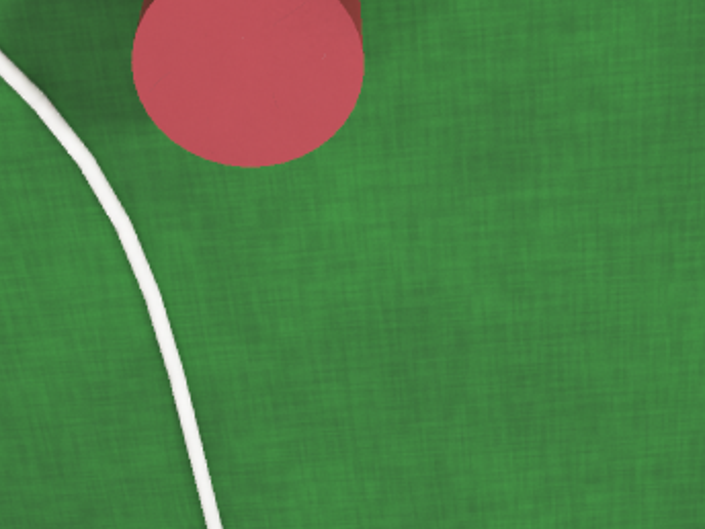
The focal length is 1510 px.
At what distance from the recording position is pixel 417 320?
41.5 cm

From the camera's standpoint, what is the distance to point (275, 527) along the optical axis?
458 millimetres

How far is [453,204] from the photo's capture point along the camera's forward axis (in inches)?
15.51

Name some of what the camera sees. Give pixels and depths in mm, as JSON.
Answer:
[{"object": "cylinder", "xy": [251, 17], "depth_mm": 299}]

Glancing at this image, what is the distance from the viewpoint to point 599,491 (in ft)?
1.48

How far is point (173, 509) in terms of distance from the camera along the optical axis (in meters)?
0.45

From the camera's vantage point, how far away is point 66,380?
424 millimetres
